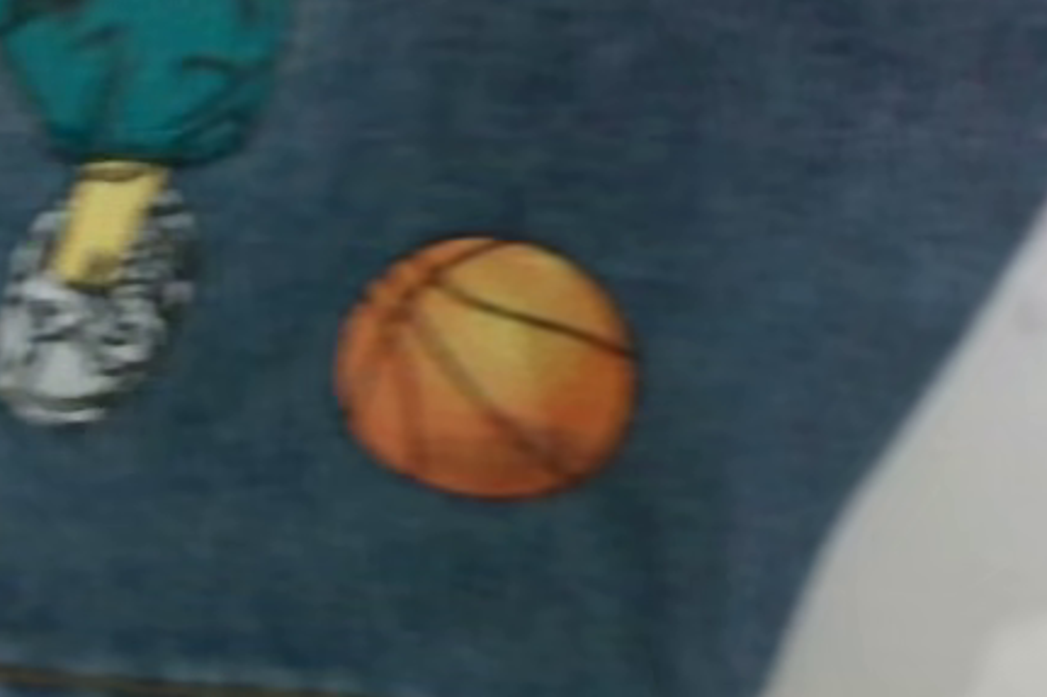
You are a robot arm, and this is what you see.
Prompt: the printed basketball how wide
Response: 1.2 inches

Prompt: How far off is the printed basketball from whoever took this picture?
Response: 6.0 inches

